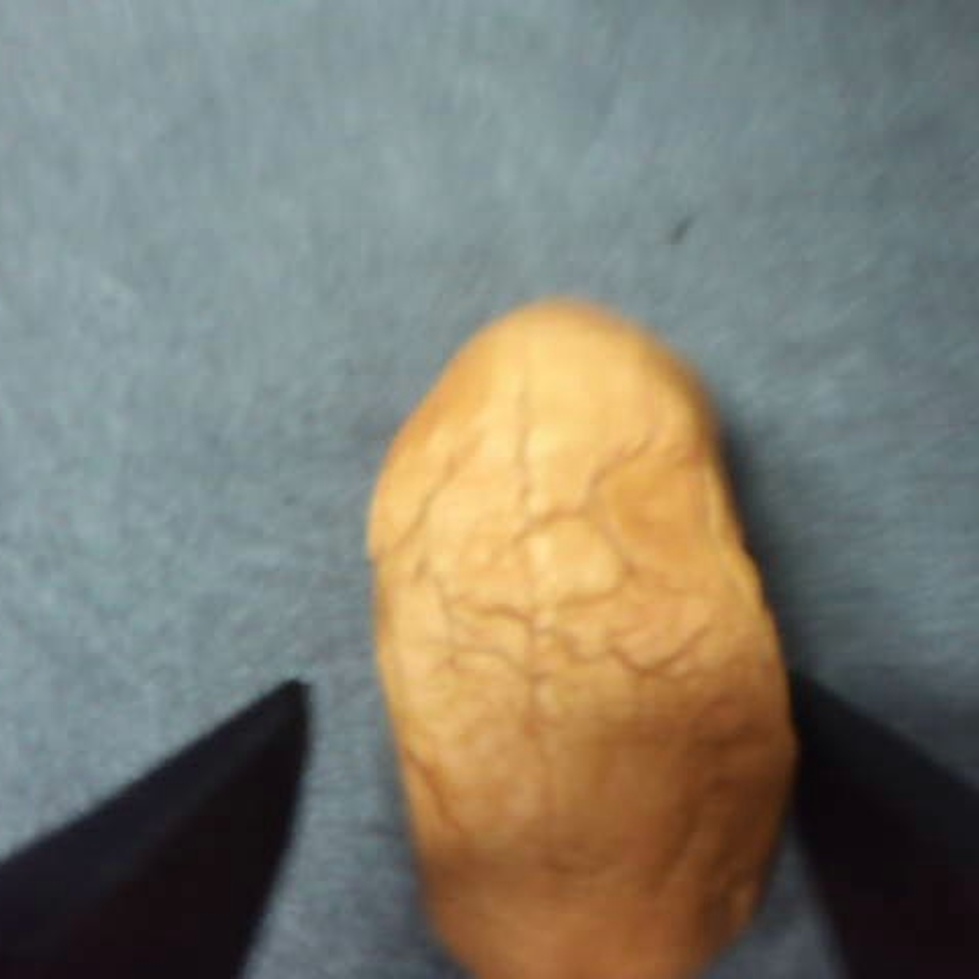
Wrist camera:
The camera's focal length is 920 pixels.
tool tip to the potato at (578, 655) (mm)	21
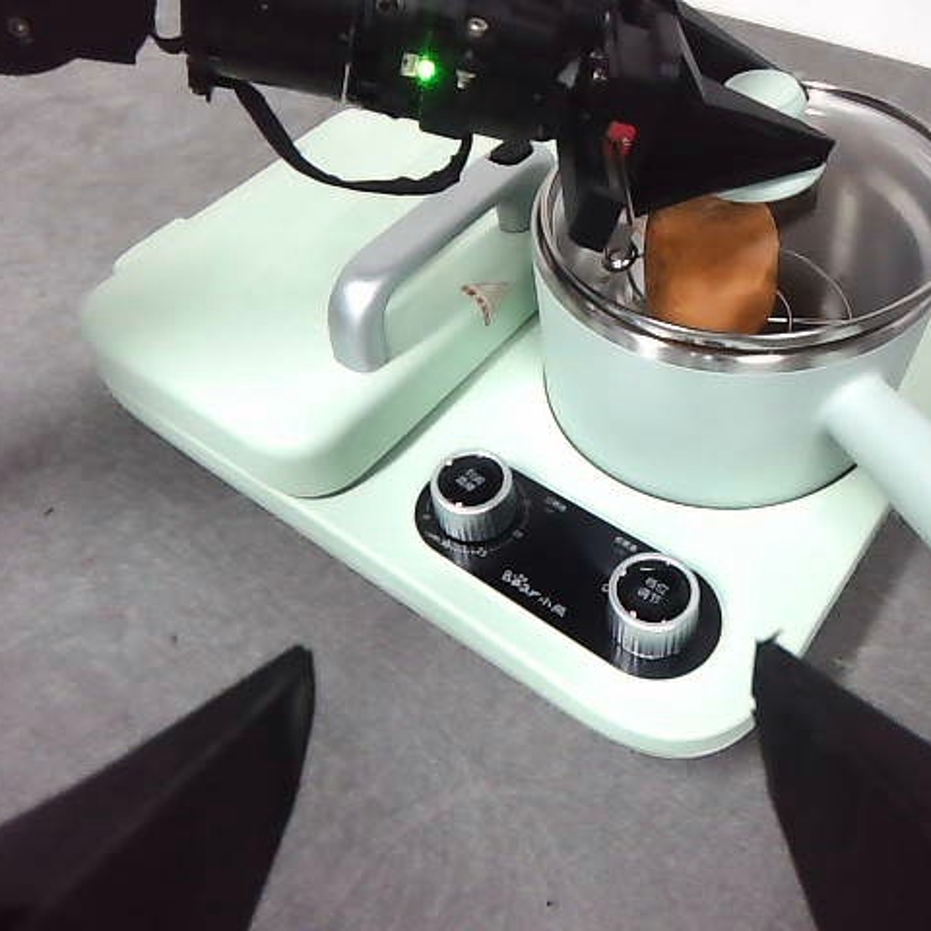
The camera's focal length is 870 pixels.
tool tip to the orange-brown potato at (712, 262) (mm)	243
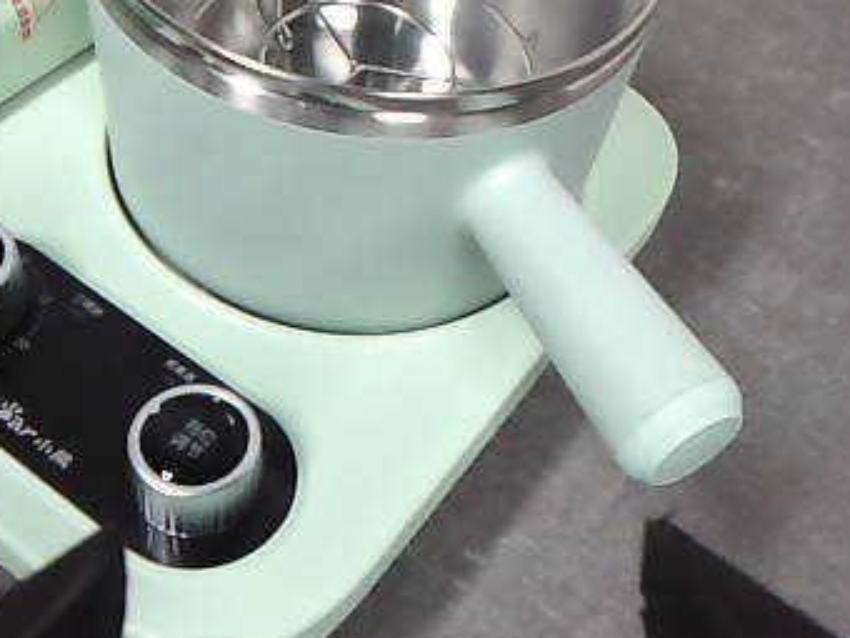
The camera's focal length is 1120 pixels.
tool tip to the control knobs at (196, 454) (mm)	162
